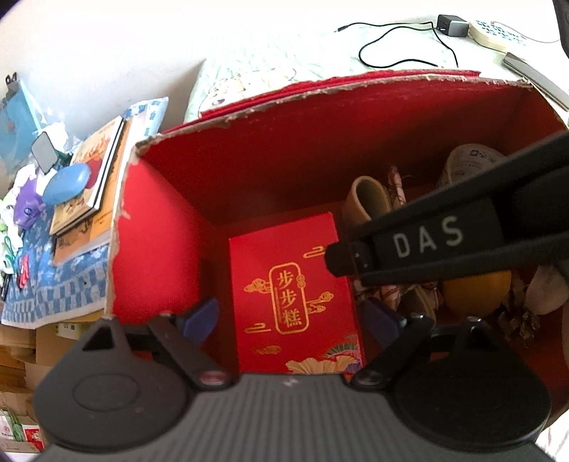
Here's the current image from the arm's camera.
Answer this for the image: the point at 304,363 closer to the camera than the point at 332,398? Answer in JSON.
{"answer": false}
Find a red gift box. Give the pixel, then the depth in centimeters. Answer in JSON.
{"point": [295, 291], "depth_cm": 17}
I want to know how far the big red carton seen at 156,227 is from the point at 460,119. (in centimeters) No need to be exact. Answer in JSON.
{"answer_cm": 23}
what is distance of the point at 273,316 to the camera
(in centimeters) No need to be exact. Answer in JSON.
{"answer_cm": 17}
